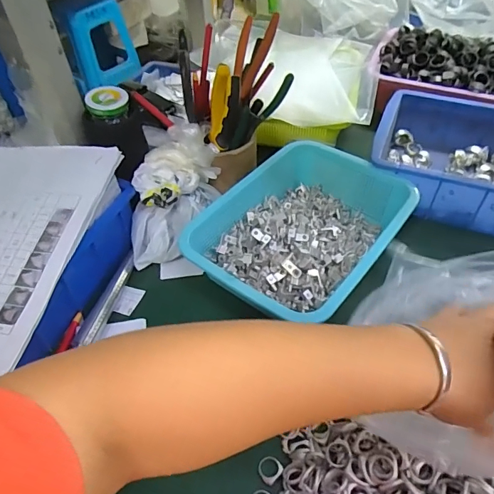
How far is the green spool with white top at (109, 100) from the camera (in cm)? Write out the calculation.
Edge pixels: (84, 102), (128, 102)
True size: about 5.3 cm
Size in the image = 128 - 84 = 44 px
Focal length: about 410 px
Depth = focal length * true size / size in the image = 410 * 5.3 / 44 = 49.4 cm
